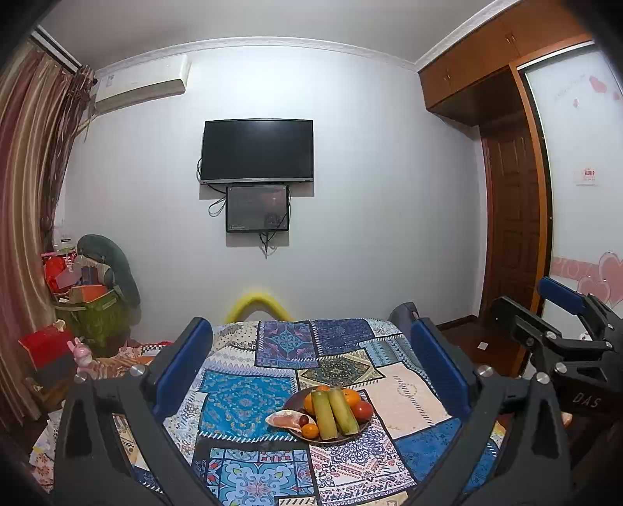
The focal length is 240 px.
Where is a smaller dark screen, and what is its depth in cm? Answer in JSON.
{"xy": [257, 208], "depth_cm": 144.2}
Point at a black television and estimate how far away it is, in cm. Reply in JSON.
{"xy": [257, 151], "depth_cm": 141.1}
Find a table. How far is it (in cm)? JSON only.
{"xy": [249, 397], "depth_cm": 50.3}
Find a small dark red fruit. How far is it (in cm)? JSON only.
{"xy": [303, 420], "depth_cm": 40.6}
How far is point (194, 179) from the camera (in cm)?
140.8
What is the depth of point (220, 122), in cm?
133.4
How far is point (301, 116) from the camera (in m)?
1.504
